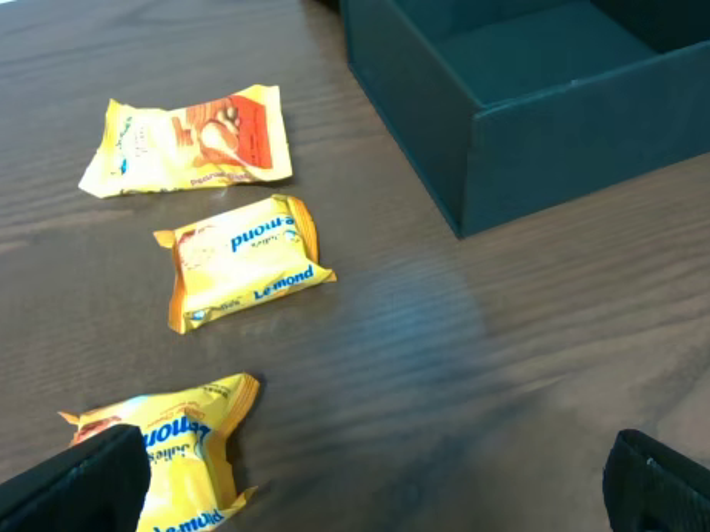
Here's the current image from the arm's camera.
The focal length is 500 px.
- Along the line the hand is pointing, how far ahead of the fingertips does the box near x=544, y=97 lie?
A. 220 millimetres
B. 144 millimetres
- B
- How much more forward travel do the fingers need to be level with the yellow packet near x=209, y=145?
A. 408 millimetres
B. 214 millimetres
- B
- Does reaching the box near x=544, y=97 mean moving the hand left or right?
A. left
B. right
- B
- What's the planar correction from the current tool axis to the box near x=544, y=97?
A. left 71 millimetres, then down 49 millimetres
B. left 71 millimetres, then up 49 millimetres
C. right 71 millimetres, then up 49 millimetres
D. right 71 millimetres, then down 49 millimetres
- C
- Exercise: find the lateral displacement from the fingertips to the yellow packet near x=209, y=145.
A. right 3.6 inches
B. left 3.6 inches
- B
